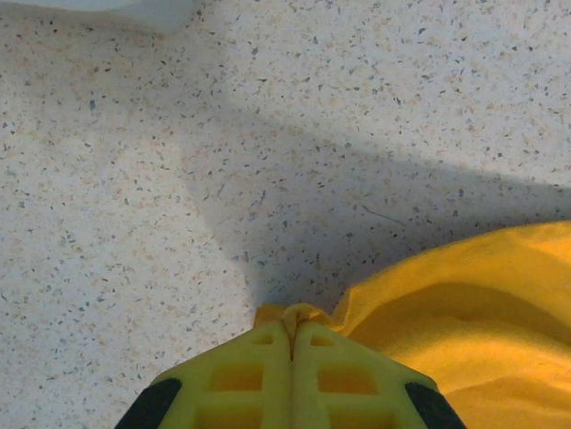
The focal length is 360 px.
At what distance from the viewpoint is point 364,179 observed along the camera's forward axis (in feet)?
0.642

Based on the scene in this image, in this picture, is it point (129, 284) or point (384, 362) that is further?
point (129, 284)

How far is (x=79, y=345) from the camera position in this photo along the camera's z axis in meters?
0.202

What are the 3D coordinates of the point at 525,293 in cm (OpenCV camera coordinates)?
(13.0, 4.3, 19.0)

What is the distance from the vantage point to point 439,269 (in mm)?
184

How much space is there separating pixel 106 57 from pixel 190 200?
0.092 metres

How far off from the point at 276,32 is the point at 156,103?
0.253ft

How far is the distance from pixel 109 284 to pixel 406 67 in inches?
8.09

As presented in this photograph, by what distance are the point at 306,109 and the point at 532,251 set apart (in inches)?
5.61

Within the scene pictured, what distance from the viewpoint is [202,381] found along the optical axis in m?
0.063

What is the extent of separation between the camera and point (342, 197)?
196mm

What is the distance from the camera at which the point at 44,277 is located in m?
0.201

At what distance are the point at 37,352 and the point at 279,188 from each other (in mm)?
168

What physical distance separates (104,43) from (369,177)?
0.541 feet

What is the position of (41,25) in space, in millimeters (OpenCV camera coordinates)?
(-135, -105, 195)

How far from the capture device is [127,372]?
202 mm

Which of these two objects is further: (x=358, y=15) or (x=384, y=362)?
(x=358, y=15)

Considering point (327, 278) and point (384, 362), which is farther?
point (327, 278)

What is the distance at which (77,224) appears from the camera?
20.0cm

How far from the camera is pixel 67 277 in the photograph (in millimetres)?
201

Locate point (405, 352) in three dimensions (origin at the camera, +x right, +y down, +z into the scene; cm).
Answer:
(6.2, 7.1, 18.1)
